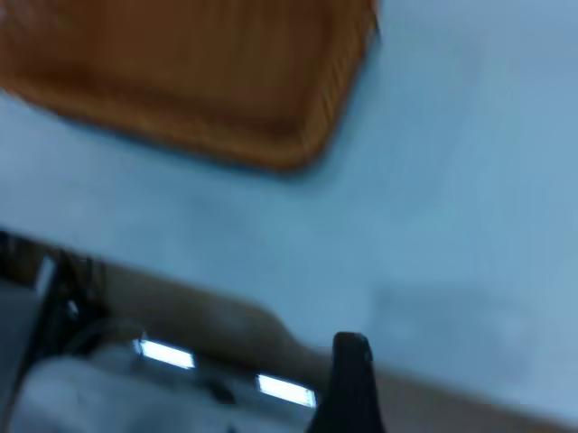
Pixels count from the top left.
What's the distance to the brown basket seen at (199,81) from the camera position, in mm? Maybe 577 millimetres.
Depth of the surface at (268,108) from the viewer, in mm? Looks like 561 millimetres.
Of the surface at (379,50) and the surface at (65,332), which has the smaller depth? The surface at (379,50) is the nearer one.
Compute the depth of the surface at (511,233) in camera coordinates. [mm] The camera is 514 millimetres from the surface at (511,233).
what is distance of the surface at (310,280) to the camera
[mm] Roughly 537 millimetres from the viewpoint.
